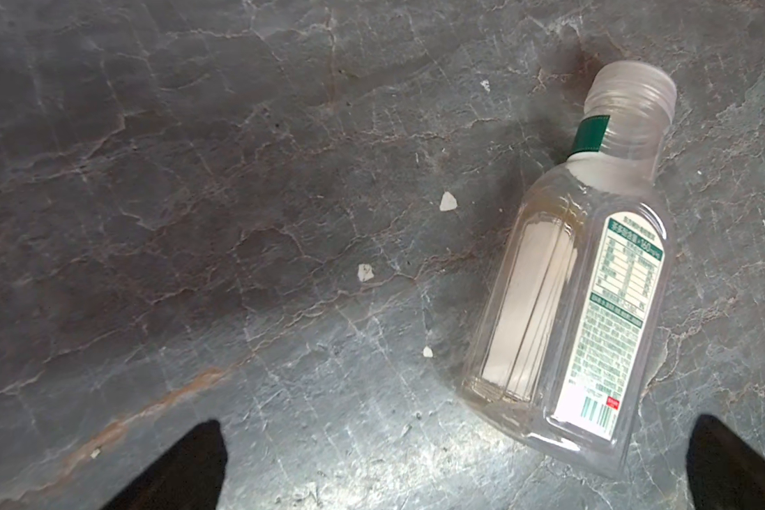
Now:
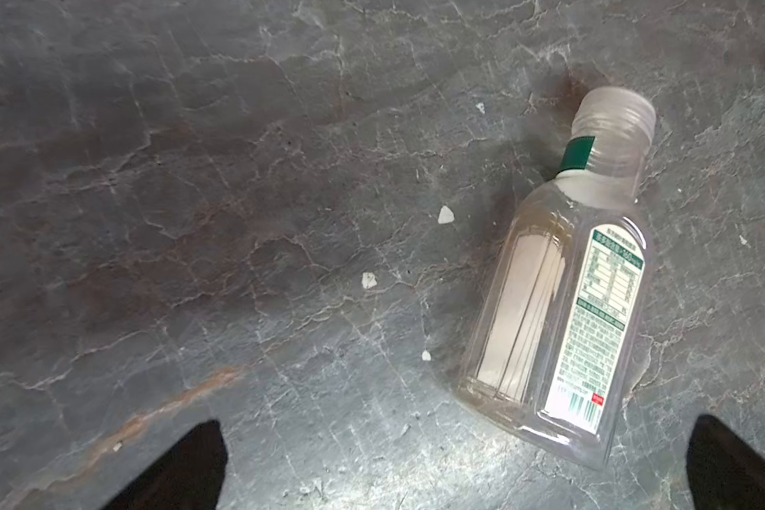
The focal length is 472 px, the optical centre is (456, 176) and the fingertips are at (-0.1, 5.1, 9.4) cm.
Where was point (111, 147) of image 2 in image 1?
[81, 132]
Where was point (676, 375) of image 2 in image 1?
[694, 368]
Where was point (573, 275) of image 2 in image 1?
[586, 265]
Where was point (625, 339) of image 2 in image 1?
[643, 335]
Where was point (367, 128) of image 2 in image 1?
[362, 109]
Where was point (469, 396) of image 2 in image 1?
[474, 396]
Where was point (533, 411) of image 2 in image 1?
[542, 415]
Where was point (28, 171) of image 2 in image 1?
out of view
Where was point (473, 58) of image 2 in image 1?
[477, 32]
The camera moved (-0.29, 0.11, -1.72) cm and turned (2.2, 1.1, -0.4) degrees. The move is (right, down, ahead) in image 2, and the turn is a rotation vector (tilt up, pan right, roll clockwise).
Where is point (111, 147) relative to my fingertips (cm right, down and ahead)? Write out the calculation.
Same point in image 1: (81, 132)
Lens distortion: small
With the camera's turn undone = (81, 132) rotated by (-2.2, -1.1, 0.4) degrees = (67, 147)
Shift in x = 67 - 111 = -44 px
Pixels from centre = 67 - 456 = -389 px
Depth = (focal length * move right - pixels from centre * move ahead) / shift = (472 * (-0.29) - (-389) * (-1.72)) / (-44) = (-136.88 - 669.08) / (-44) = -805.96 / (-44) = 18.3 cm
Right of the camera = (x - centre x) * depth / focal length = (111 - 456) * 18.3 / 472 = -13.4 cm
Down from the camera = (y - centre y) * depth / focal length = (147 - 176) * 18.3 / 472 = -1.1 cm
Offset = (right, down, depth) - fingertips = (-13.4, -1.1, 18.3) - (-0.1, 5.1, 9.4) = (-13.3, -6.2, 8.9) cm
Between the fingers? no
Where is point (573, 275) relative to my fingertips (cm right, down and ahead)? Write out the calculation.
Same point in image 1: (586, 265)
Lens distortion: small
With the camera's turn undone = (586, 265) rotated by (-2.2, -1.1, 0.4) degrees = (577, 284)
Shift in y = 284 - 275 = 9 px, too small to triangulate
Estimated depth: about 19.4 cm
Right of the camera: about 4.8 cm
Down from the camera: about 3.8 cm
Offset = (right, down, depth) - fingertips = (4.8, 3.8, 19.4) - (-0.1, 5.1, 9.4) = (4.9, -1.3, 10.0) cm
Between the fingers? no
